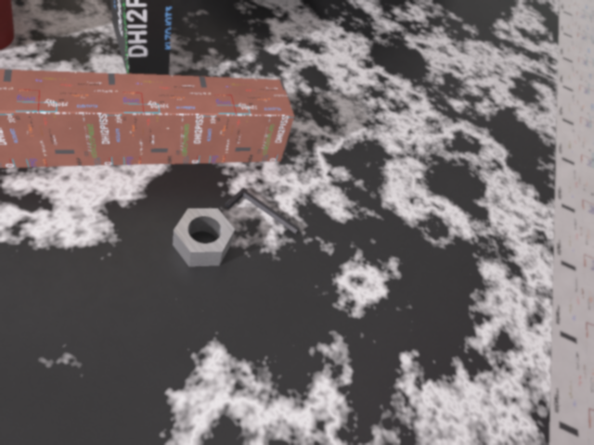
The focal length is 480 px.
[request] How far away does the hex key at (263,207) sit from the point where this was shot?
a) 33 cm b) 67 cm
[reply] a
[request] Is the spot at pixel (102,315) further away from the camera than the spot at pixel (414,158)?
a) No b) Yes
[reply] a
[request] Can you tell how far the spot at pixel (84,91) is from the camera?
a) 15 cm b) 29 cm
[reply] b
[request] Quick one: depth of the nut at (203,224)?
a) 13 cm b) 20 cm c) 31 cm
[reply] c
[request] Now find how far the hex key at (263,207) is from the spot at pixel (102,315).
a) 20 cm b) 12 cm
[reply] b
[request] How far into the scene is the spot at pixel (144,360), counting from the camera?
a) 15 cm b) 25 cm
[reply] b
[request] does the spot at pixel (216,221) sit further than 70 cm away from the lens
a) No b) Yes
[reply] a
